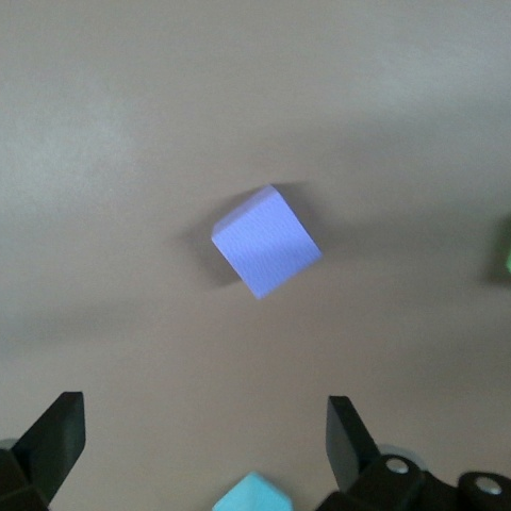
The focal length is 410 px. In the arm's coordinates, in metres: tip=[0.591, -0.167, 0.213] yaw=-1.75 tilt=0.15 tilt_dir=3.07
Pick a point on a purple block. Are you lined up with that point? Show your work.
Purple block: pixel (266, 241)
Where the gripper would land: (216, 272)
Offset right in the picture: about 0.039 m
Offset up in the picture: about 0.041 m
Picture right, in the arm's axes = (cos(yaw), sin(yaw)) = (cos(-1.75), sin(-1.75)) = (-0.178, -0.984)
Picture up, in the arm's axes = (-sin(yaw), cos(yaw)) = (0.984, -0.178)
Move = offset right * picture right + offset up * picture up = 0.039 * (-0.178, -0.984) + 0.041 * (0.984, -0.178) = (0.033, -0.046) m
Target = tip + move = (0.591, -0.167) + (0.033, -0.046) = (0.624, -0.213) m
Distance to move = sqrt(0.033^2 + (-0.046)^2) = 0.057 m
Lined up (within 0.02 m)? 0.057 >= 0.02, so no
